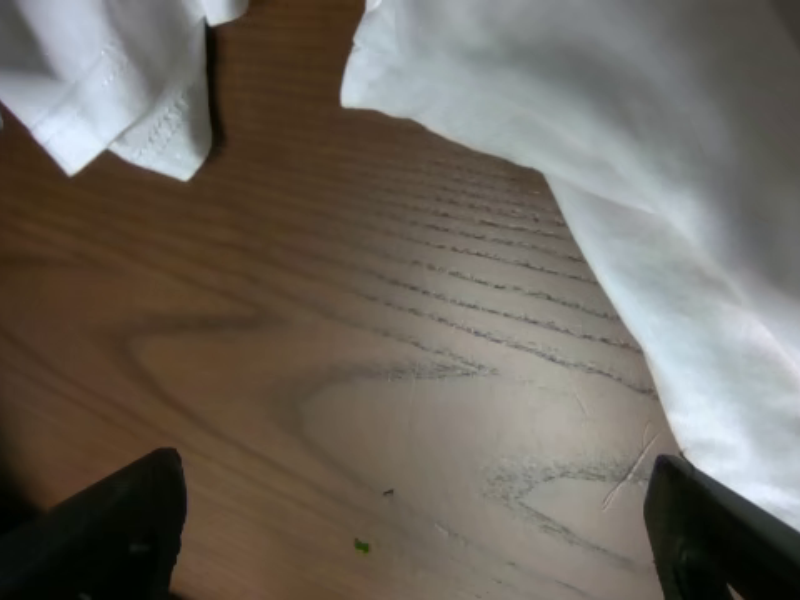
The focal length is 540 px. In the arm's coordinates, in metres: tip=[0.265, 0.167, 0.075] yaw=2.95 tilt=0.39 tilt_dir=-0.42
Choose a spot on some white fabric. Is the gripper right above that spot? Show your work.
White fabric: at (775, 277)
Going straight down, the gripper lands at: (521, 321)
Gap right in the picture: about 0.061 m
Gap up in the picture: about 0.029 m
Picture right, in the arm's axes = (cos(yaw), sin(yaw)) = (cos(2.95), sin(2.95)) = (-0.982, 0.190)
Picture up, in the arm's axes = (-sin(yaw), cos(yaw)) = (-0.190, -0.982)
Move = gap right * picture right + gap up * picture up = 0.061 * (-0.982, 0.190) + 0.029 * (-0.190, -0.982) = (-0.065, -0.017) m
Target = tip + move = (0.265, 0.167) + (-0.065, -0.017) = (0.200, 0.150) m
Distance to move = sqrt((-0.065)^2 + (-0.017)^2) = 0.067 m
Lined up (within 0.02 m)? 0.067 >= 0.02, so no
